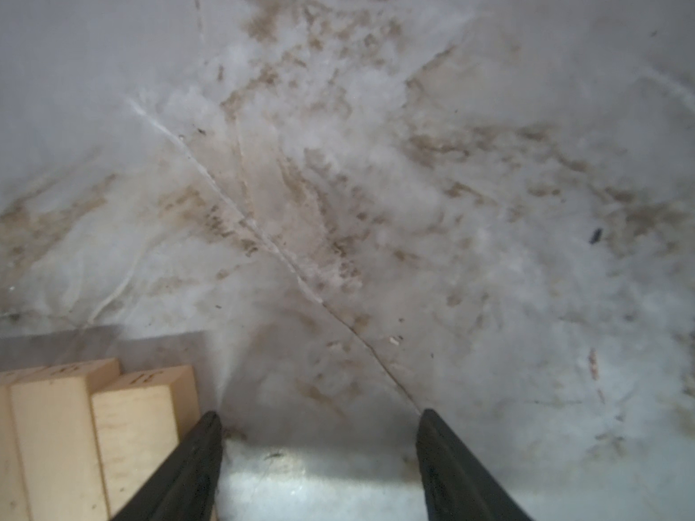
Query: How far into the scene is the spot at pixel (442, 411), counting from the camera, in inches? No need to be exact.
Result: 4 in.
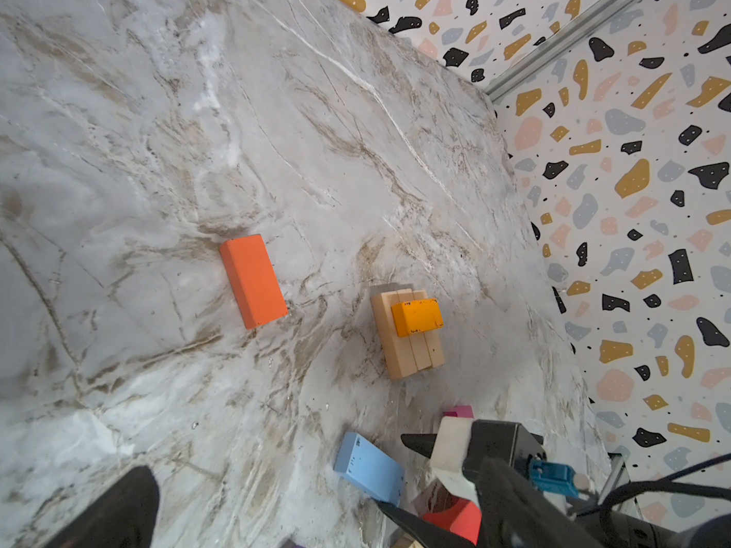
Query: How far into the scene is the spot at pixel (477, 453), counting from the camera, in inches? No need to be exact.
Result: 9 in.
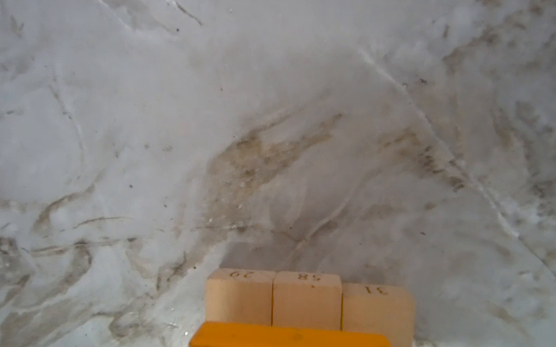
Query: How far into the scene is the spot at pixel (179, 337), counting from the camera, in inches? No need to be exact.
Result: 5 in.
